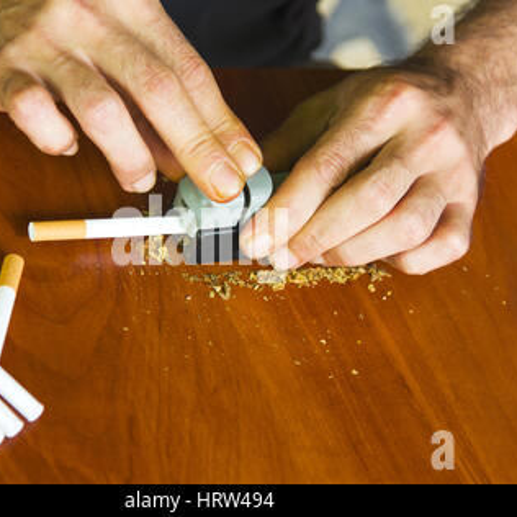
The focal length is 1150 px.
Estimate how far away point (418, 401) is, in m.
0.511
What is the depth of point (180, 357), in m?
0.508
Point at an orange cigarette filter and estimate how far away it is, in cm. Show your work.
Position in the image: (58, 231)
Opposite edges: (28, 233), (85, 229)
Span in pixels = sqrt((85 - 28)^2 + (233 - 229)^2) = 57 px
True span ≈ 2.6 cm
Depth = focal length * true span / span in pixels = 1150 * 2.6 / 57 = 52.5 cm
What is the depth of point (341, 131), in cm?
55.1
